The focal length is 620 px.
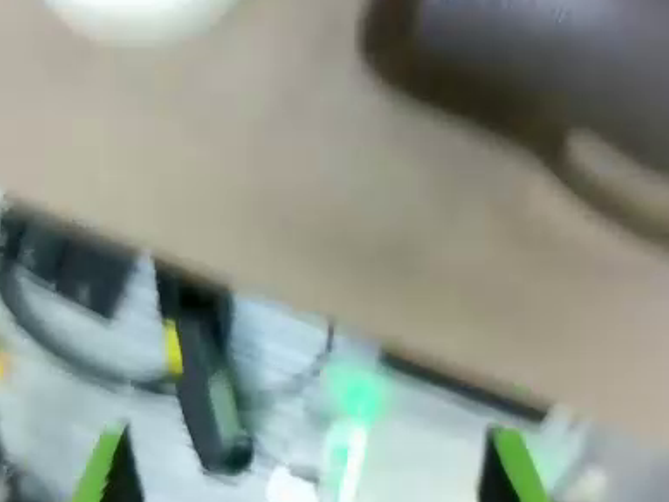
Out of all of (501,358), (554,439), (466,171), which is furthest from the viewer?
(554,439)

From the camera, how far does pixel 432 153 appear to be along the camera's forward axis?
283mm

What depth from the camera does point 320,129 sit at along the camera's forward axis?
28.6 centimetres

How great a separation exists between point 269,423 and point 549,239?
35.3cm

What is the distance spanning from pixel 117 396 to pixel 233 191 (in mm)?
362

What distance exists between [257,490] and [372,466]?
156 mm

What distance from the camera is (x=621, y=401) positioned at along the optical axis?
322 mm

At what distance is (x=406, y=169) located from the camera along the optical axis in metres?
0.287

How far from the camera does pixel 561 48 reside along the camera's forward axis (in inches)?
9.74

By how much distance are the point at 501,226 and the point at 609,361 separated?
10.2cm

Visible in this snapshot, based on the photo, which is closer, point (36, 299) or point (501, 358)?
point (501, 358)

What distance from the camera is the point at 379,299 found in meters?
0.319

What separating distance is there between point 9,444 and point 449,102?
0.662 meters

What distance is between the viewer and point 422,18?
0.828ft

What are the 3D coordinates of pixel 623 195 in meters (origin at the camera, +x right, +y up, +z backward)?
(0.135, 0.026, -0.269)

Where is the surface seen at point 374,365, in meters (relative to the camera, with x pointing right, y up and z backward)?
(0.033, -0.093, -0.504)

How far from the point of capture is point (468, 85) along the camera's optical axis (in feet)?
0.842

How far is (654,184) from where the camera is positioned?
26.5cm

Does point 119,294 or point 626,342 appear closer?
point 626,342

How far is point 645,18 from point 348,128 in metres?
0.145

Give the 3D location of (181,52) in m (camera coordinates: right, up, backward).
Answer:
(-0.071, 0.095, -0.279)

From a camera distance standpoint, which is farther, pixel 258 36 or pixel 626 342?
pixel 626 342

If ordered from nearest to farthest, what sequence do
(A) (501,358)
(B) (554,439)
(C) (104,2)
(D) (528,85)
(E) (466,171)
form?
(C) (104,2) < (D) (528,85) < (E) (466,171) < (A) (501,358) < (B) (554,439)
